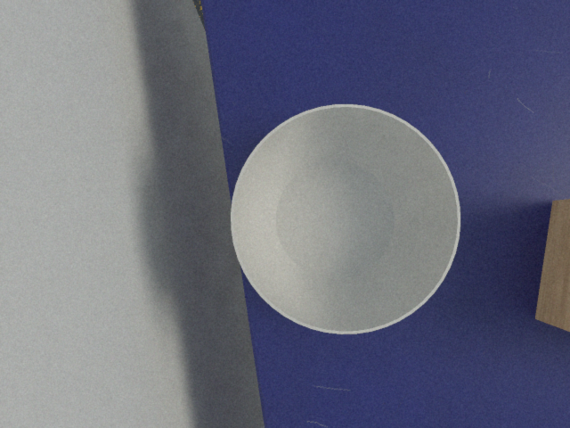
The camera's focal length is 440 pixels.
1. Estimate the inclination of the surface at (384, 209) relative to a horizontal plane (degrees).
0°
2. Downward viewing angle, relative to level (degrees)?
88°
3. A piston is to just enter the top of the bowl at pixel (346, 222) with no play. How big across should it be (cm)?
11.8 centimeters
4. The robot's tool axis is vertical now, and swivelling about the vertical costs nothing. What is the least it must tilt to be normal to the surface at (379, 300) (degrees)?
65°
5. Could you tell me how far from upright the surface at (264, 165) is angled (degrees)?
22°
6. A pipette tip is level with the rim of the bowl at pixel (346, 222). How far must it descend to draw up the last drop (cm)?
5.0 centimeters
